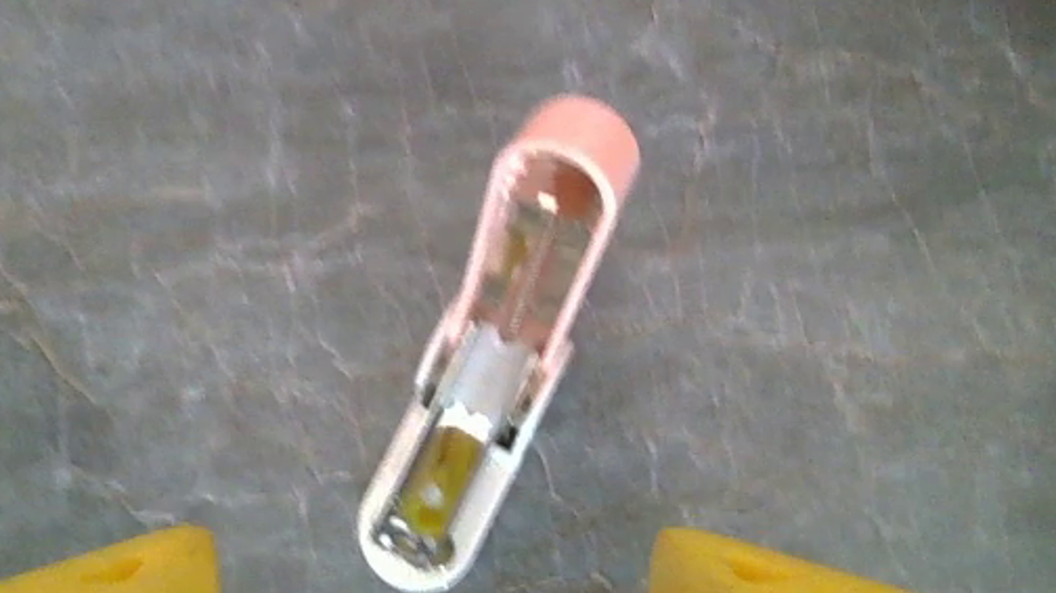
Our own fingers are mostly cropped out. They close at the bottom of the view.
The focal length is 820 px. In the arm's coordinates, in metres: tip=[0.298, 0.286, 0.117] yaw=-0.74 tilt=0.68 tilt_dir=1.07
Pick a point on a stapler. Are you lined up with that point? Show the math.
Stapler: at (491, 371)
Where the gripper would land if lowered vertically: (507, 501)
Gap right in the image ≈ -0.002 m
Gap up in the image ≈ 0.026 m
Image right, in the arm's axes = (cos(yaw), sin(yaw)) = (cos(-0.74), sin(-0.74)) = (0.738, -0.674)
Image up, in the arm's axes = (-sin(yaw), cos(yaw)) = (0.674, 0.738)
Move = gap right × image right + gap up × image up = -0.002 × (0.738, -0.674) + 0.026 × (0.674, 0.738) = (0.016, 0.021) m
Target = tip + move = (0.298, 0.286) + (0.016, 0.021) = (0.314, 0.307) m
Length of the move = √(0.016² + 0.021²) = 0.026 m
Lined up (within 0.02 m)? 0.026 ≥ 0.02, so no
